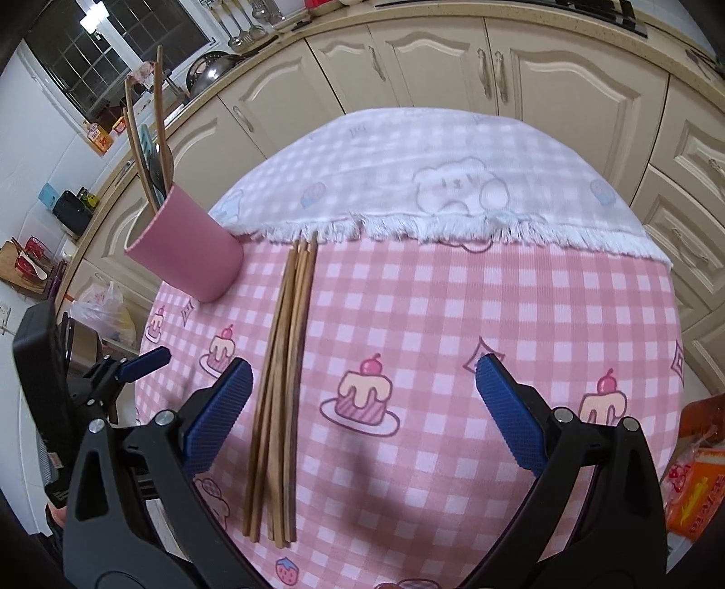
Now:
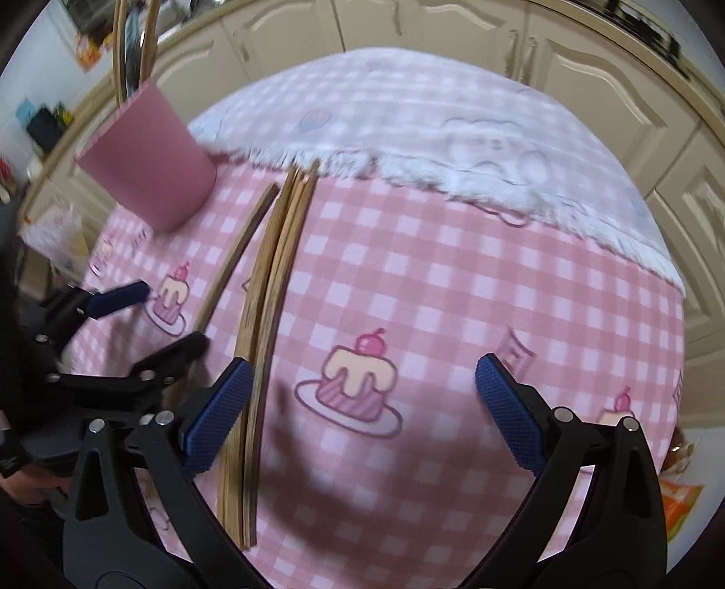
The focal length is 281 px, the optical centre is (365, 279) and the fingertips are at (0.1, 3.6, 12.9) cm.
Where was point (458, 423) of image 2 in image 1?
[444, 420]
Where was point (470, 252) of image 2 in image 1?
[441, 282]
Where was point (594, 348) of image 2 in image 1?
[566, 340]
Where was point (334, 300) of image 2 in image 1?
[342, 338]
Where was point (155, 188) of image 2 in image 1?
[196, 270]
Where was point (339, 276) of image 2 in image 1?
[343, 319]
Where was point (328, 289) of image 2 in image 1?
[337, 330]
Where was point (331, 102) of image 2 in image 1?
[323, 176]
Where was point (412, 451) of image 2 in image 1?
[410, 445]
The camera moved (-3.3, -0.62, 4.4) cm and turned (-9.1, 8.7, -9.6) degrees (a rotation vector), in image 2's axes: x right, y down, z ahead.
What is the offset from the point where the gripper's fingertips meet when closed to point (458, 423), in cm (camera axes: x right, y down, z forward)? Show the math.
In image 1: (444, 420)
Lens distortion: large, but it mostly cancels out here
With the camera's turn undone = (444, 420) rotated by (9.1, -8.7, 9.6) degrees = (377, 372)
Disparity in x = 377 - 458 = -81 px
Pixels from centre = 377 - 365 = 12 px
Depth = (focal length × move right - pixels from centre × move ahead) / disparity = (281 × (-3.3) - 12 × 4.4) / (-81) = (-927.3 - 52.8) / (-81) = -980.1 / (-81) = 12.1 cm
Right of the camera ≈ 4.6 cm
Down from the camera ≈ 7.2 cm
Offset = (right, down, depth) - fingertips = (4.6, 7.2, 12.1) - (0.1, 3.6, 12.9) = (4.5, 3.6, -0.8) cm
Is that point where the fingertips would close? no
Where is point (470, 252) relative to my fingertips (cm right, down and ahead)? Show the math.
In image 1: (441, 282)
Lens distortion: small
With the camera's turn undone = (441, 282) rotated by (9.1, -8.7, 9.6) degrees = (399, 247)
Disparity in x = 399 - 470 = -71 px
Pixels from centre = 399 - 365 = 34 px
Depth = (focal length × move right - pixels from centre × move ahead) / disparity = (281 × (-3.3) - 34 × 4.4) / (-71) = (-927.3 - 149.6) / (-71) = -1076.9 / (-71) = 15.2 cm
Right of the camera ≈ 6.0 cm
Down from the camera ≈ -1.5 cm
Offset = (right, down, depth) - fingertips = (6.0, -1.5, 15.2) - (0.1, 3.6, 12.9) = (5.9, -5.1, 2.3) cm
Is that point where the fingertips would close? no
